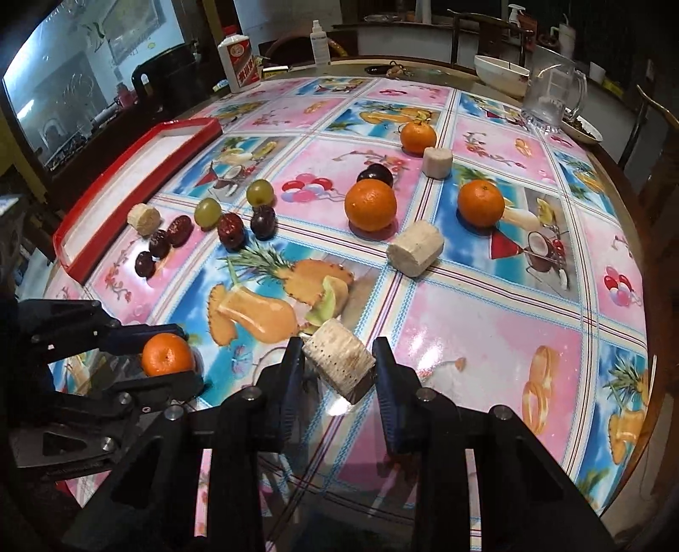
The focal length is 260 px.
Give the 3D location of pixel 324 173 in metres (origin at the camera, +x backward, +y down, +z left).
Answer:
(-0.225, -0.096, 0.011)

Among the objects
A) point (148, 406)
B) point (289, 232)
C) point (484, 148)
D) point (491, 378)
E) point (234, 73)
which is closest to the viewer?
point (148, 406)

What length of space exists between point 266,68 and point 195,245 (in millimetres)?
716

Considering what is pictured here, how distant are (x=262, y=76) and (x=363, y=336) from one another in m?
0.80

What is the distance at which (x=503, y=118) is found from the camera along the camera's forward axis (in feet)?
0.94

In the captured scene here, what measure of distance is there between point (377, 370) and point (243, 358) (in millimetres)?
83

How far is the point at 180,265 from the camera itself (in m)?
0.19

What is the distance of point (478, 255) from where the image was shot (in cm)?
16.0

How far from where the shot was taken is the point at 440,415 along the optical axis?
6.7cm

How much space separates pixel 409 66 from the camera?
0.49 metres

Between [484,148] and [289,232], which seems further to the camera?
[484,148]

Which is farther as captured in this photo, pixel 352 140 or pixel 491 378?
pixel 352 140

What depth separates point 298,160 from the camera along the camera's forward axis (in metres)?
0.24

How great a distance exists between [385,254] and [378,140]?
0.518 ft

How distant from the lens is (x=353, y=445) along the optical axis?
0.360 ft

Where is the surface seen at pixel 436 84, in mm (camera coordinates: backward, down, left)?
(-379, -381, -195)

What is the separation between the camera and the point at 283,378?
8.8 centimetres
